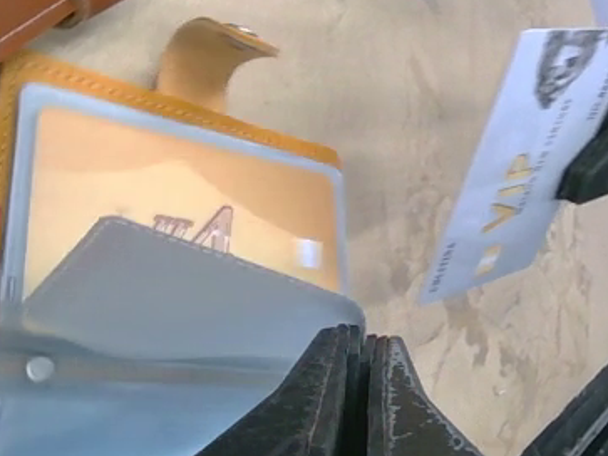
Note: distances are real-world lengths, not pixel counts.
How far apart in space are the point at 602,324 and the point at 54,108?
0.416 m

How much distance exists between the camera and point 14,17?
0.170 metres

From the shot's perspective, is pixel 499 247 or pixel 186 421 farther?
pixel 499 247

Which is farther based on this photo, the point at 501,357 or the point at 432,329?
the point at 501,357

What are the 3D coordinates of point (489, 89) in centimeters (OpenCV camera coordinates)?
(11.1, -8.2, 41.9)

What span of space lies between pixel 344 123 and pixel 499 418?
0.535 feet

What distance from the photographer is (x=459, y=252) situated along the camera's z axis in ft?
0.671

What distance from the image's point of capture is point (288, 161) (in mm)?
248

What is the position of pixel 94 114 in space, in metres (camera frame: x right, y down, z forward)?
(-0.053, -0.029, 0.193)

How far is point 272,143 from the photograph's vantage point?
24.2 cm

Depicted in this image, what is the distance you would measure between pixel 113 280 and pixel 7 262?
2.3 cm

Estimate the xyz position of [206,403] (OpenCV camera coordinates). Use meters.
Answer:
(-0.024, 0.044, 0.188)

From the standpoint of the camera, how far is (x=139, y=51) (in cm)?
22.2

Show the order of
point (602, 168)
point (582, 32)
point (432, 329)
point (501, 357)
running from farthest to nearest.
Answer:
point (501, 357) → point (432, 329) → point (602, 168) → point (582, 32)

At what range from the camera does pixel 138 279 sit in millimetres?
175

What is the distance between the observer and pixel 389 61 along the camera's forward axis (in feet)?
1.102

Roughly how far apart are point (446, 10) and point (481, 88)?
4.8 cm

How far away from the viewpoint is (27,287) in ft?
0.562

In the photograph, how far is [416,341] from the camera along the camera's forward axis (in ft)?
0.989

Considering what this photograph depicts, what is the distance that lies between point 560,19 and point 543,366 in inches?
12.24

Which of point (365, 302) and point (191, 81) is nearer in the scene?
point (191, 81)

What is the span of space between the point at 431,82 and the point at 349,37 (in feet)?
0.227

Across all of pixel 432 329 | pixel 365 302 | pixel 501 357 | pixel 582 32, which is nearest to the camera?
pixel 582 32
